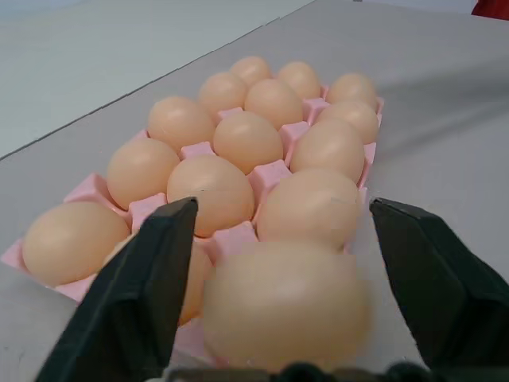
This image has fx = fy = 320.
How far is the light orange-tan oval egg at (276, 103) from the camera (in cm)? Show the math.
True size ≈ 4.0 cm
Opposite edges: (251, 87), (301, 119)
Size in pixels = √((301 − 251)² + (119 − 87)²) = 59 px
Depth = focal length × true size ÷ size in pixels = 320 × 4.0 ÷ 59 = 21.7 cm
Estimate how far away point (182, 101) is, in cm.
19.3
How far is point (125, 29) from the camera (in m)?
0.445
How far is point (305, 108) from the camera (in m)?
0.225
